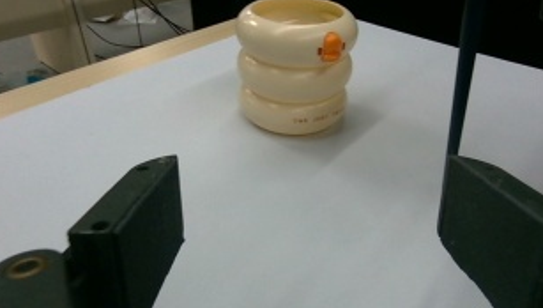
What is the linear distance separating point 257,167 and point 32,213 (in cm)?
16.3

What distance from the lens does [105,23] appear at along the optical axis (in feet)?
7.743

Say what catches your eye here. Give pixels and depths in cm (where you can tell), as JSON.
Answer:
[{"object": "holder", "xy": [296, 66], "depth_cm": 30.3}, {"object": "brush handle", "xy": [462, 73]}]

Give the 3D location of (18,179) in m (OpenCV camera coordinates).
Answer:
(-0.192, 0.019, 0.294)

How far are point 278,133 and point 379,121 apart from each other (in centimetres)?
10.3

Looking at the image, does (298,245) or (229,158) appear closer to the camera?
(298,245)

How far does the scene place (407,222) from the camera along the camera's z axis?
26.9 centimetres

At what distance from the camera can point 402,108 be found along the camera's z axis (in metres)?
0.395

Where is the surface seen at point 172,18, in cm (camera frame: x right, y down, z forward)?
(-46.6, -63.8, 181.6)

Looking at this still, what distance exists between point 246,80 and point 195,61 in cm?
16.4

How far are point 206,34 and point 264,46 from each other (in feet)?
1.082

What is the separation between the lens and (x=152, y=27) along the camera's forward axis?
183.5 cm

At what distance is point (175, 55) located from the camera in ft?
1.583

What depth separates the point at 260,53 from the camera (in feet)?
1.007

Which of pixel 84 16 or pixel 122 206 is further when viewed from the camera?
pixel 84 16

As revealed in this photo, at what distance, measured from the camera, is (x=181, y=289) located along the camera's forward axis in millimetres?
223

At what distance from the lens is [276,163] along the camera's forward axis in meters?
0.317
